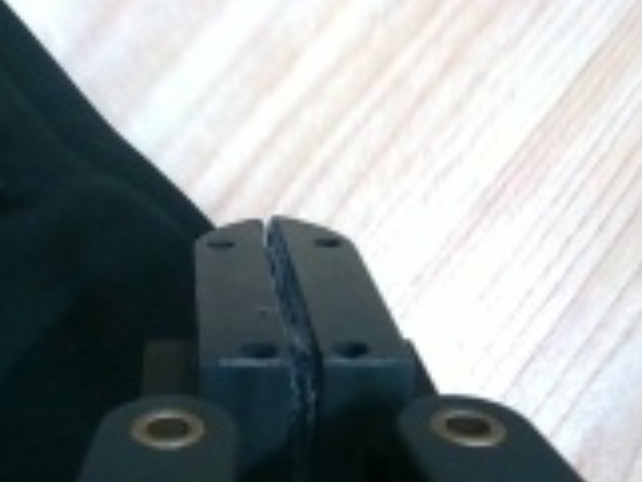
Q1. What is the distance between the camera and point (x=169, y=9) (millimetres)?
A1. 138mm.

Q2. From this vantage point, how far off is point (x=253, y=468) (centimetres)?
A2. 8.6cm.

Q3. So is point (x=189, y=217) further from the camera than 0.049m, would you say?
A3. Yes.

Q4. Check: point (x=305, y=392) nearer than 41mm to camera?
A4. No.

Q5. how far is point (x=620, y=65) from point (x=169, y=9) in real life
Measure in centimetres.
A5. 8.7cm.

